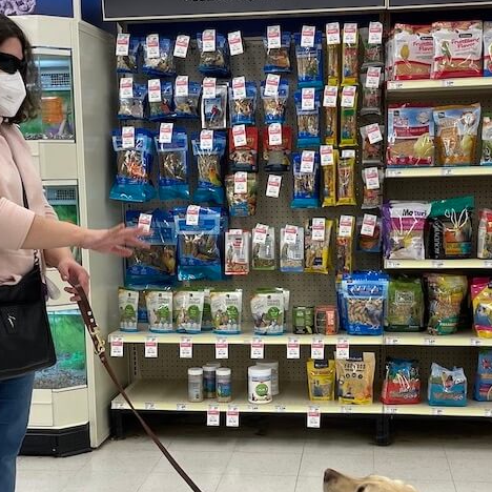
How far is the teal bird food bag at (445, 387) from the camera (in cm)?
437.1
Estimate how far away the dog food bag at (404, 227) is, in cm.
429.7
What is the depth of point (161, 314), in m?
4.578
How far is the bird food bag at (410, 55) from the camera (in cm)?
413.7
